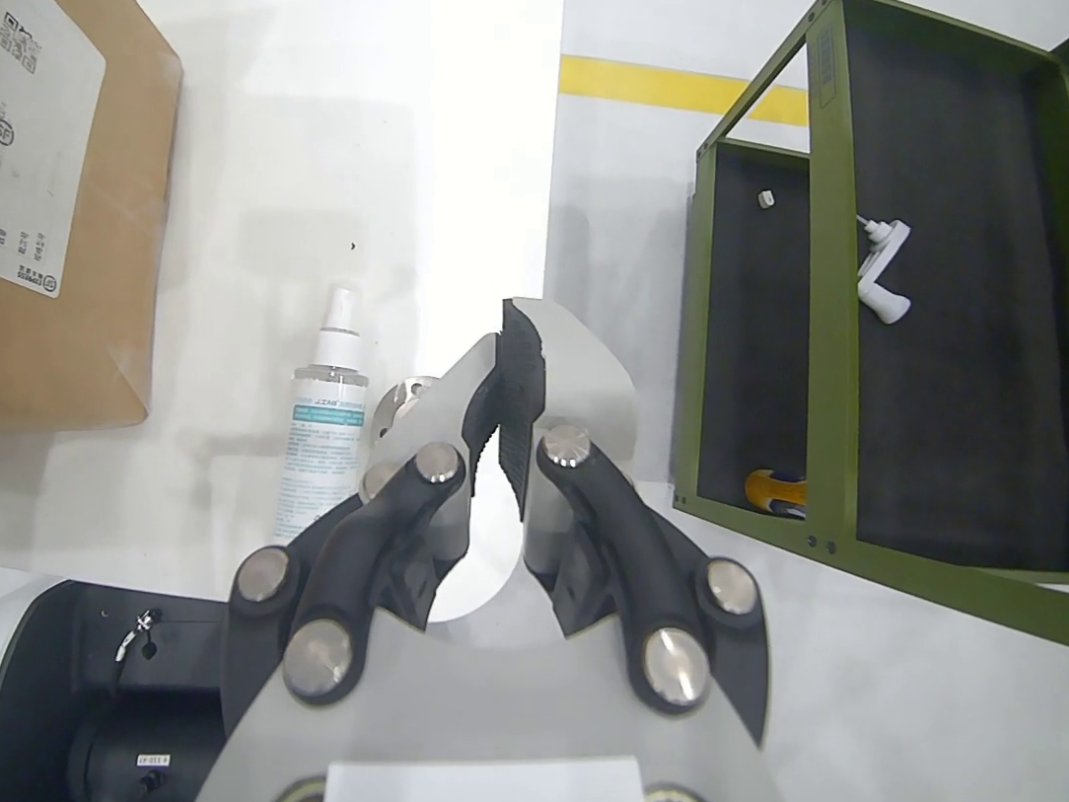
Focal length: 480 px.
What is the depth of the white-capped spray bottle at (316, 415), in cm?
22.7
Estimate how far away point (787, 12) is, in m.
1.08
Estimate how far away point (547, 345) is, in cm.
10.4
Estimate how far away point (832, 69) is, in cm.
51.4
